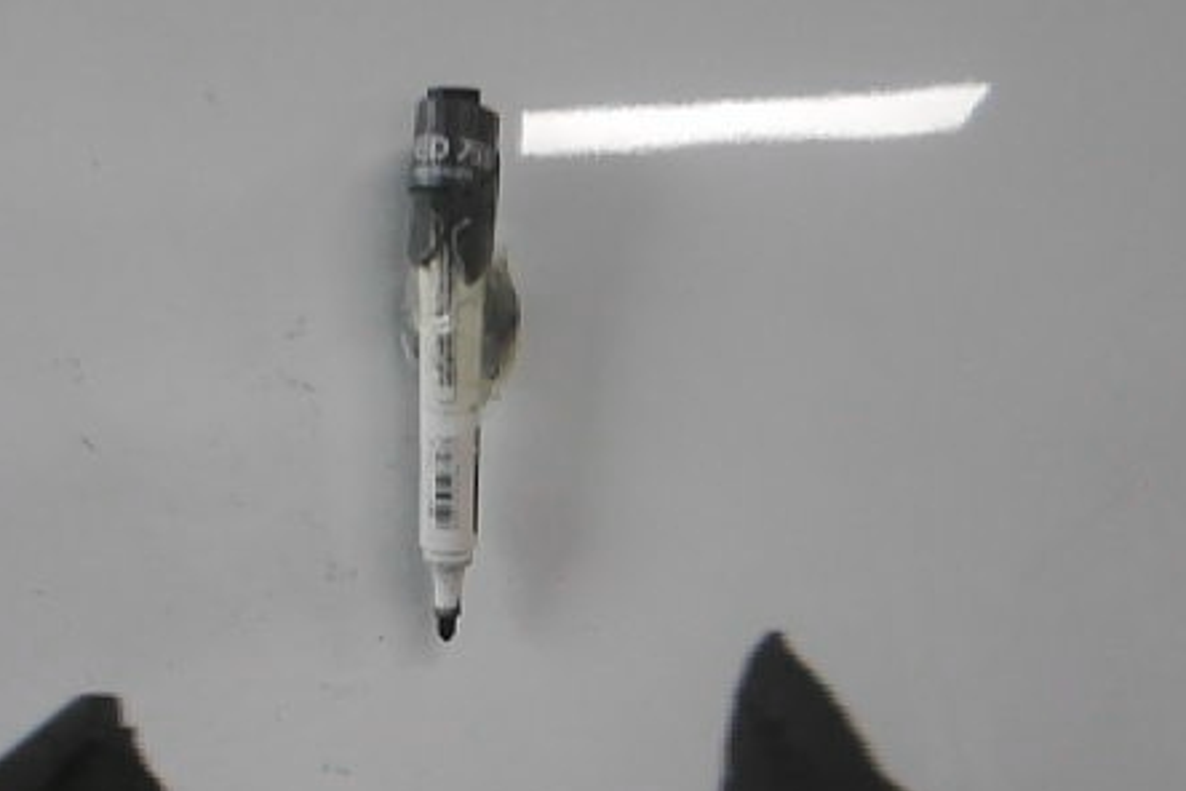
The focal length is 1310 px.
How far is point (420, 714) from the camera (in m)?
0.357
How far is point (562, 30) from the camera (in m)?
0.318
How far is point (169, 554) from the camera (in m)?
0.346
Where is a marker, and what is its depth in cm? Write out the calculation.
Pixel: (463, 311)
Edges: (455, 88), (472, 558)
Size in the image = √((472 − 455)² + (558 − 88)²) = 470 px
True size ≈ 11.3 cm
Distance from the camera = focal length × true size ÷ size in the image = 1310 × 11.3 ÷ 470 = 31.5 cm
